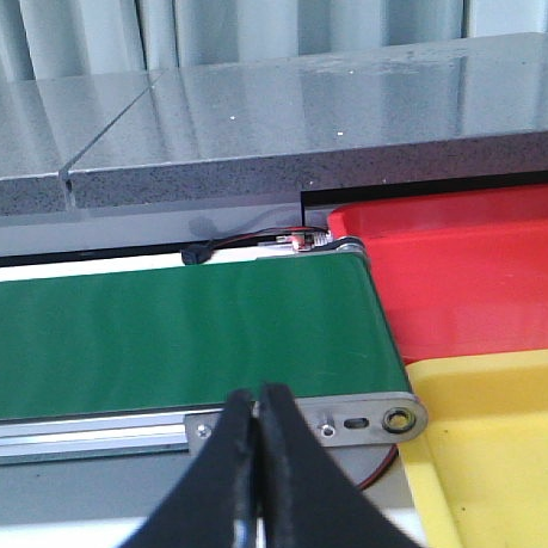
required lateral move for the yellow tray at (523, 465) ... right
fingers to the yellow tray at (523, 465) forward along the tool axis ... 166 mm
